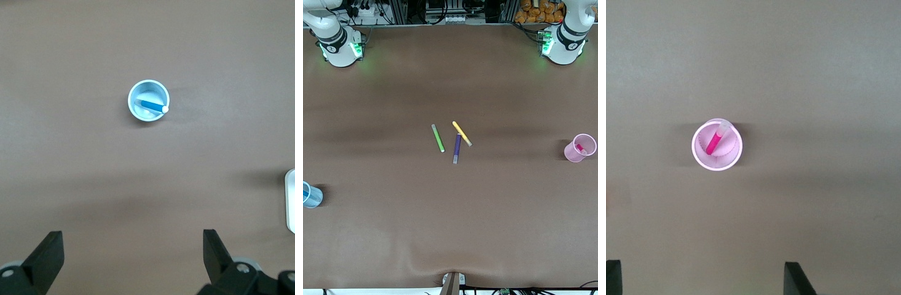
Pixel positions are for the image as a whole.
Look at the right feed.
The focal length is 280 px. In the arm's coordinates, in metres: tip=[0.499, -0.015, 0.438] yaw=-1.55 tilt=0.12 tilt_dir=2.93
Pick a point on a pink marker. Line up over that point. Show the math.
Pink marker: at (716, 139)
Where the gripper would land: (719, 169)
Gap right in the image ≈ -0.006 m
Gap up in the image ≈ 0.052 m
Image right, in the arm's axes = (cos(yaw), sin(yaw)) = (cos(-1.55), sin(-1.55)) = (0.021, -1.000)
Image up, in the arm's axes = (-sin(yaw), cos(yaw)) = (1.000, 0.021)
Move = gap right · image right + gap up · image up = -0.006 · (0.021, -1.000) + 0.052 · (1.000, 0.021) = (0.052, 0.007) m
Goal = tip + move = (0.499, -0.015) + (0.052, 0.007) = (0.551, -0.008) m
Distance to move = √(0.052² + 0.007²) = 0.052 m
Already lined up (within 0.02 m)? 0.052 ≥ 0.02, so no
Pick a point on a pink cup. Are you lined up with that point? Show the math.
Pink cup: at (695, 150)
Where the gripper would land: (719, 169)
Gap right in the image ≈ -0.043 m
Gap up in the image ≈ 0.035 m
Image right, in the arm's axes = (cos(yaw), sin(yaw)) = (cos(-1.55), sin(-1.55)) = (0.021, -1.000)
Image up, in the arm's axes = (-sin(yaw), cos(yaw)) = (1.000, 0.021)
Move = gap right · image right + gap up · image up = -0.043 · (0.021, -1.000) + 0.035 · (1.000, 0.021) = (0.034, 0.044) m
Goal = tip + move = (0.499, -0.015) + (0.034, 0.044) = (0.533, 0.029) m
Distance to move = √(0.034² + 0.044²) = 0.056 m
Lined up (within 0.02 m)? 0.056 ≥ 0.02, so no
